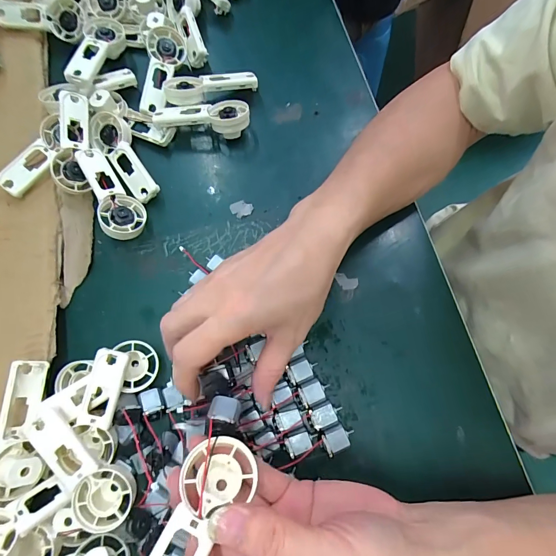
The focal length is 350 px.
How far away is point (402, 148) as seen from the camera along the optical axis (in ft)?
0.894

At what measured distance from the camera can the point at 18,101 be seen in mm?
366

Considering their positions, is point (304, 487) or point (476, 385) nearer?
point (304, 487)

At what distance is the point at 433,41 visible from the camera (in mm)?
942

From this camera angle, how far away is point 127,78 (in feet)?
1.190

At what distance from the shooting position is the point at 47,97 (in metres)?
0.349

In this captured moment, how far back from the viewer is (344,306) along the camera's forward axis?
1.048 ft

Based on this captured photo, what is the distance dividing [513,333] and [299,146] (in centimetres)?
26.7

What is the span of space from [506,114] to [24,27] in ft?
1.568

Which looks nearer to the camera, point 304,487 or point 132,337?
point 304,487

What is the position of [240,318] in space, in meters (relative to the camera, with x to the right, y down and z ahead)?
(-0.024, 0.026, 0.223)

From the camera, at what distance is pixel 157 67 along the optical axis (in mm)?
358

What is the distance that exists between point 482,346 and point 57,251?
0.419 meters

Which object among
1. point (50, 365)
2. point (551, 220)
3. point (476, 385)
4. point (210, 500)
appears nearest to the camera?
point (210, 500)

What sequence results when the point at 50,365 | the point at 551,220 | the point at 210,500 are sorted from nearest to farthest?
the point at 210,500 < the point at 551,220 < the point at 50,365

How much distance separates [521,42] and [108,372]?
1.260 ft

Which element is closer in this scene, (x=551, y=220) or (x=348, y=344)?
(x=551, y=220)

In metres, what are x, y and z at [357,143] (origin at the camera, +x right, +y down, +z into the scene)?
(0.065, -0.111, 0.292)

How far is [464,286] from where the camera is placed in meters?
0.352

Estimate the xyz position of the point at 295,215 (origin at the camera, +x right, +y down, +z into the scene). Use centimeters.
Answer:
(1.2, -4.5, 25.3)

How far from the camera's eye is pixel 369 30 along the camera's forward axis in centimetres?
70.9

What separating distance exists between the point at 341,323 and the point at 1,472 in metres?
0.273

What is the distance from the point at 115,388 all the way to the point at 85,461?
51mm
